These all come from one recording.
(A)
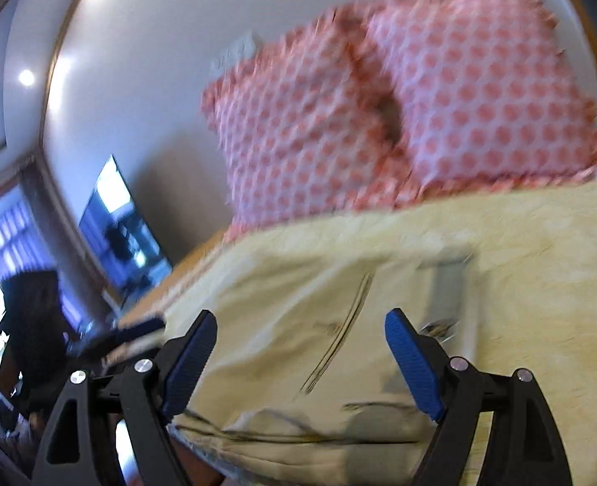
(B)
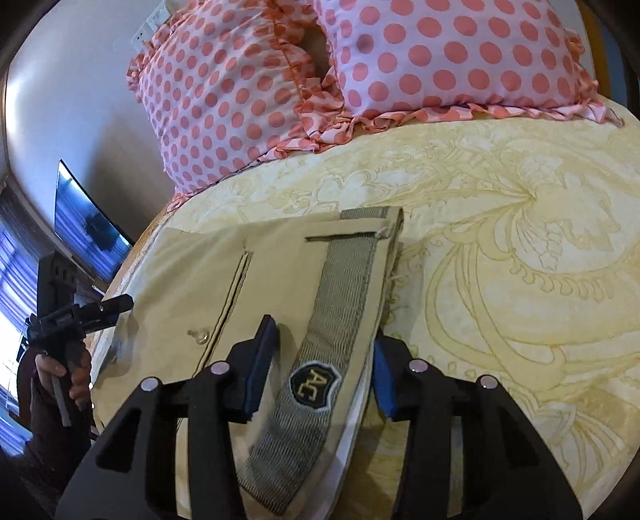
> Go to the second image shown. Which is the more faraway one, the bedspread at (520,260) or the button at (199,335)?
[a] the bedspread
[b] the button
b
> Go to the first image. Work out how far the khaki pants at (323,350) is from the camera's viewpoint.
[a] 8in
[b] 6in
a
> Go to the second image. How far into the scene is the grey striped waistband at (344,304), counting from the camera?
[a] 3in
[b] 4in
b
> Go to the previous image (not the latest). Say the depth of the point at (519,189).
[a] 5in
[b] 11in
b
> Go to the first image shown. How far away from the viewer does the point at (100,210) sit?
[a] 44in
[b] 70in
a
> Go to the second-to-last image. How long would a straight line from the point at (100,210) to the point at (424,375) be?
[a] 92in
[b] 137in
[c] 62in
c
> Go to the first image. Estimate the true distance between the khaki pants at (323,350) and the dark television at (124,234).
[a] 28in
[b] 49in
b
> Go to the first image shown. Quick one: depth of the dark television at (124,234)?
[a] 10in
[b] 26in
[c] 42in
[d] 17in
c
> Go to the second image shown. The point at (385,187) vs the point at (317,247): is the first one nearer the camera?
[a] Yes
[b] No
b
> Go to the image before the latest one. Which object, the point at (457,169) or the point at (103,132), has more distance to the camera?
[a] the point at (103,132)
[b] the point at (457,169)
a
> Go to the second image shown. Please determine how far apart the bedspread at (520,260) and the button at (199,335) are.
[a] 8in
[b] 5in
a
